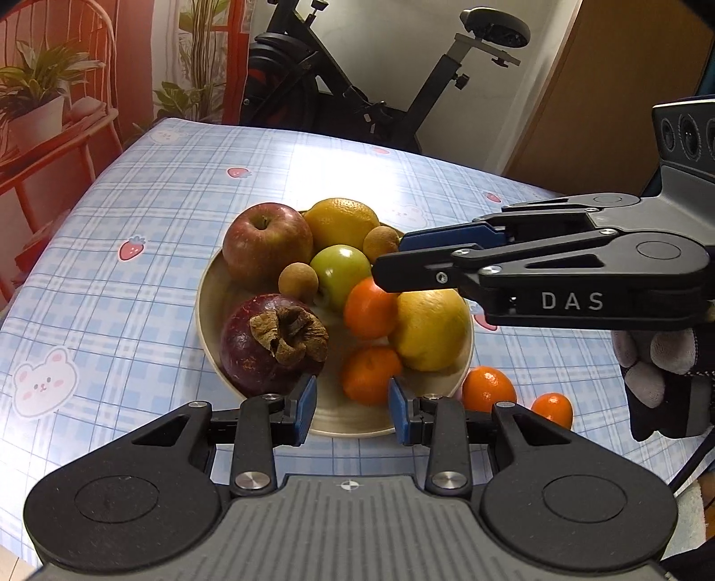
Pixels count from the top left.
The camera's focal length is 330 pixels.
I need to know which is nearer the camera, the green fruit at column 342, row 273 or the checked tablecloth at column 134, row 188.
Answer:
The green fruit.
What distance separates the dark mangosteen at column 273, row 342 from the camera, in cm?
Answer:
~15.1 cm.
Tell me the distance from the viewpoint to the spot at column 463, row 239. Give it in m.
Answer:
~0.152 m.
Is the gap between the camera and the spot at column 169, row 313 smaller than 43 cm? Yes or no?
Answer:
Yes.
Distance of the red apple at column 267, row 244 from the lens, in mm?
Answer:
~194 mm.
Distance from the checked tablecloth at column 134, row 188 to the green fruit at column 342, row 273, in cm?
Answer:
~26.5 cm.
